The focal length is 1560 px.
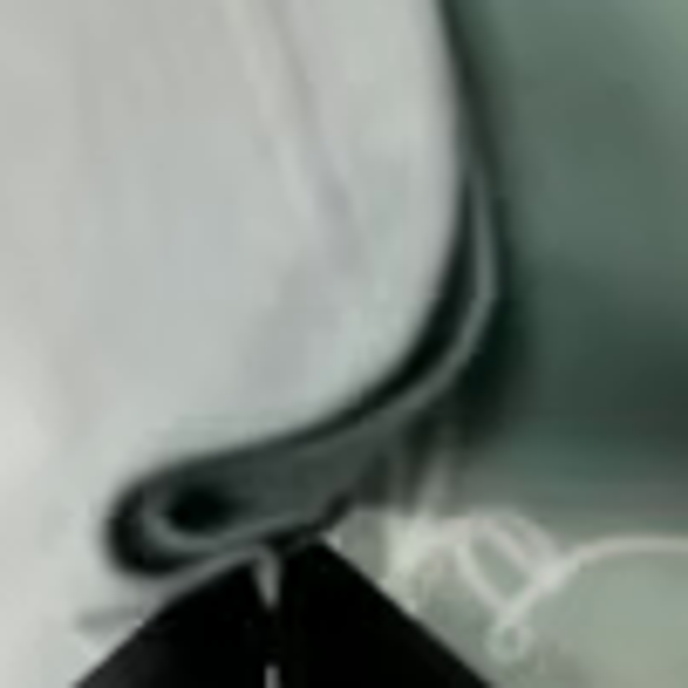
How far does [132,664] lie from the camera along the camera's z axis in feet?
0.498

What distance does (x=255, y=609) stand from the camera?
0.171m

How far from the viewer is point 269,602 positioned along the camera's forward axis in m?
0.174

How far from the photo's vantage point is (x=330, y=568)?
179mm
